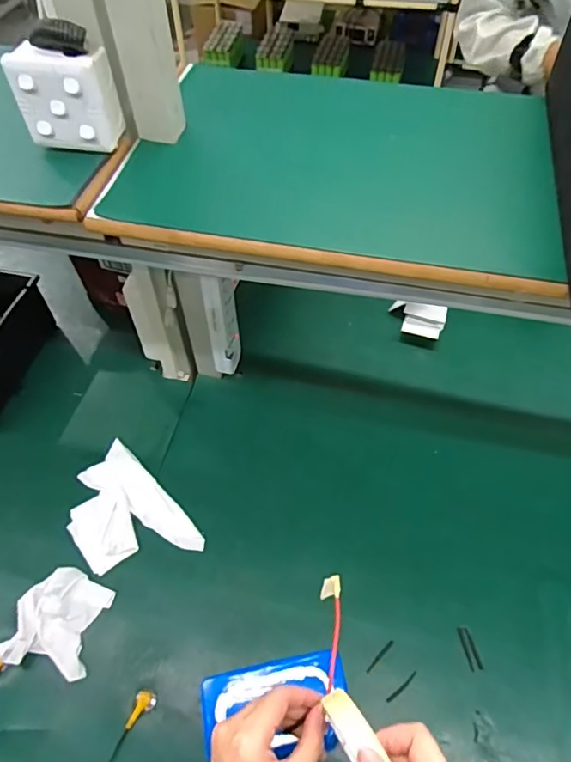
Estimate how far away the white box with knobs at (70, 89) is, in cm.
52.1
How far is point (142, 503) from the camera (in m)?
0.77
